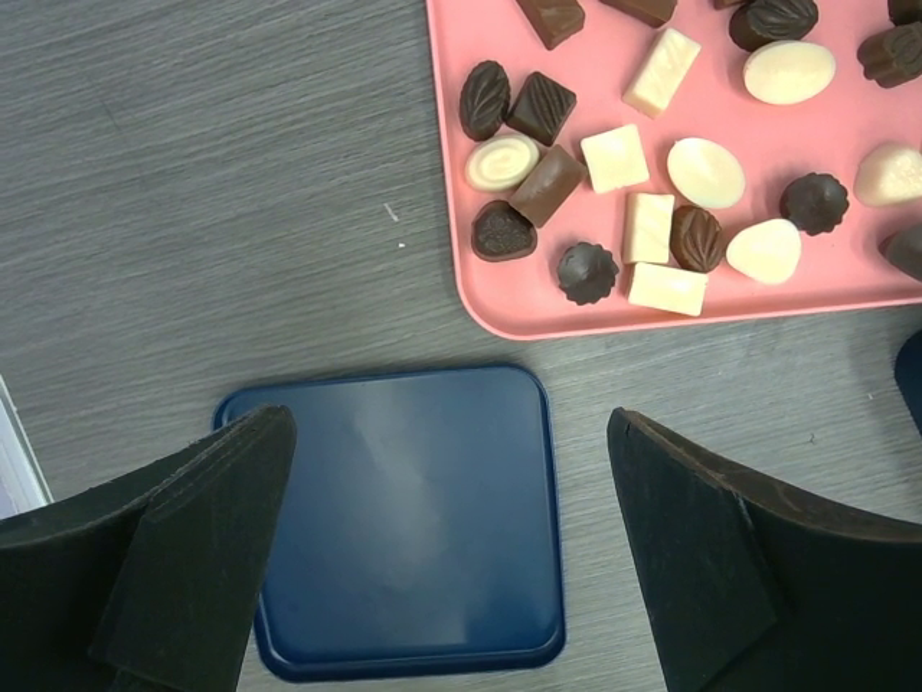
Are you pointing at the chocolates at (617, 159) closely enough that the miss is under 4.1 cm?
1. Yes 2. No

2

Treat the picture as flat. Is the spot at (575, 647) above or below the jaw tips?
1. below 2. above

1

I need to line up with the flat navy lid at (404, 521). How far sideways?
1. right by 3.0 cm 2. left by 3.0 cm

2

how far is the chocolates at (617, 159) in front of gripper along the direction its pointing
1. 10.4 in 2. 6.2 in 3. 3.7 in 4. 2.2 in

2

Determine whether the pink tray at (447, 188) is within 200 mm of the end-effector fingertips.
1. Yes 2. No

1

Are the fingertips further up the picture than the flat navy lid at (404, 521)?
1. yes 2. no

1

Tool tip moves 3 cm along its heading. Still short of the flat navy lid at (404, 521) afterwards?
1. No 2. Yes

2

